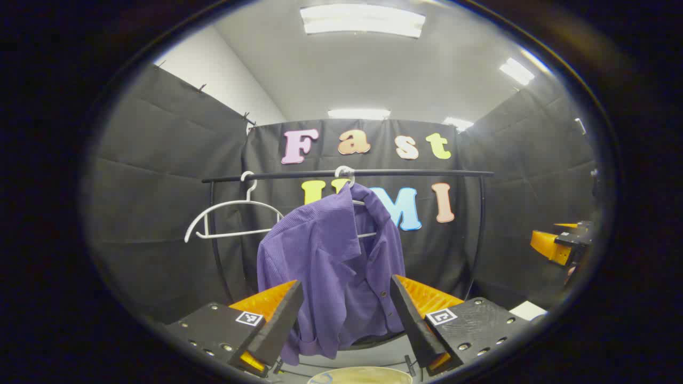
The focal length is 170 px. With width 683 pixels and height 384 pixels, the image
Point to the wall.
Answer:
(160,176)

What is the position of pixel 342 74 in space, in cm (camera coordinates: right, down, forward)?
(1.6, -199.0, 189.6)

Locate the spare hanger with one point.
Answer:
(229,216)

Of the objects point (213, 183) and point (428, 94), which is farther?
point (428, 94)

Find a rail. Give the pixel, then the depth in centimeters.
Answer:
(347, 173), 44.1 centimeters

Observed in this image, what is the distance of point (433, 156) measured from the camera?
101.1cm

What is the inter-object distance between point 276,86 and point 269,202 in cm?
231.7

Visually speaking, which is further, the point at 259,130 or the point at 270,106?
the point at 270,106

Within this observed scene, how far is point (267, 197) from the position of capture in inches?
42.79

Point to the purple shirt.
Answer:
(333, 266)

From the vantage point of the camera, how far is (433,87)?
1845 millimetres

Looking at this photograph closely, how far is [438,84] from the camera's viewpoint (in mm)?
1724

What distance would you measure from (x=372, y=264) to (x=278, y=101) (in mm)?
3187

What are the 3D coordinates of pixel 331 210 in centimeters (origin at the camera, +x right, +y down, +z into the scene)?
(-2.2, 3.7, 35.2)

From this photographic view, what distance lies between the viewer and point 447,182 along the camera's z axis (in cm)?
89.9

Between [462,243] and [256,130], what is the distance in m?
1.846

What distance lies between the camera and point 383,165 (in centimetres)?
111.1

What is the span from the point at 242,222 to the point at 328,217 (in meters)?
0.973

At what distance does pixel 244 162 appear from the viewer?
3.880 ft

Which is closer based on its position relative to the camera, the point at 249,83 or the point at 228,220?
the point at 228,220

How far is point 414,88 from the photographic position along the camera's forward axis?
200.0 centimetres
